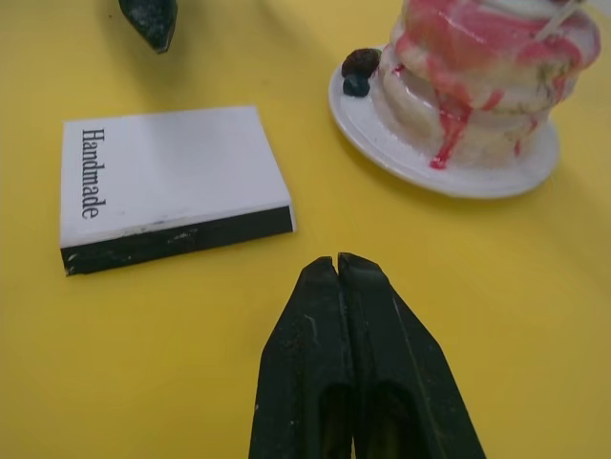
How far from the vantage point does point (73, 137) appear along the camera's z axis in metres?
0.149

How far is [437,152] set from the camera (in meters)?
0.167

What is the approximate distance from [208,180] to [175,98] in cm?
6.0

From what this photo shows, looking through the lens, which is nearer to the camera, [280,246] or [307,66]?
[280,246]

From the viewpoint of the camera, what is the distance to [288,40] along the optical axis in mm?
225

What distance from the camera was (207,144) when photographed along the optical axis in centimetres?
15.6

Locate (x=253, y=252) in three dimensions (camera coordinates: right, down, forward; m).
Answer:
(-0.019, 0.009, 0.137)

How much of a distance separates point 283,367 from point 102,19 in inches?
9.04

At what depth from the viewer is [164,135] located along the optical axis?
156 millimetres

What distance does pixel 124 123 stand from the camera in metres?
0.158

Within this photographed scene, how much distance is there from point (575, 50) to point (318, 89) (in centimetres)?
11.4

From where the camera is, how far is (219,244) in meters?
0.137

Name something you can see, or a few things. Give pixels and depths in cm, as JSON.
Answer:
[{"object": "matchbox", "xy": [163, 186], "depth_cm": 13.8}, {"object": "cake", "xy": [492, 77], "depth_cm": 14.3}]

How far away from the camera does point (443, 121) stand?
0.525 feet

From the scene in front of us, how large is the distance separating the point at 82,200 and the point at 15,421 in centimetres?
6.9

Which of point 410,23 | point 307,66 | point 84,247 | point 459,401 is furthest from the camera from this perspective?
point 307,66

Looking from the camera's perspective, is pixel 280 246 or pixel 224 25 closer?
pixel 280 246

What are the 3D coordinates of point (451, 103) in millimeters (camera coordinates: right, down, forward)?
(61, -53, 156)
